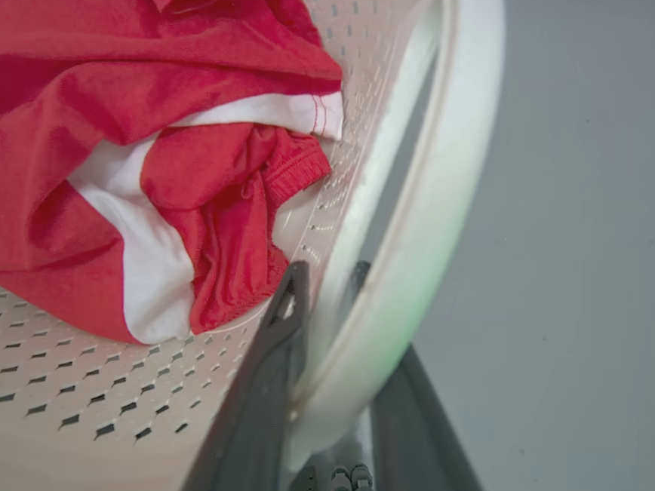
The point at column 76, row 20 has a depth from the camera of 15.9 centimetres.
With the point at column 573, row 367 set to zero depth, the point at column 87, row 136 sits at -33.0 centimetres.
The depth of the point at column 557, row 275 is 48.5 centimetres.
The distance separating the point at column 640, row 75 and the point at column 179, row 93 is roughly 59.7 centimetres.
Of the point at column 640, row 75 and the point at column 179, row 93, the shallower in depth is the point at column 179, row 93.
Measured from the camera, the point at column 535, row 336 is 48.5 centimetres away.
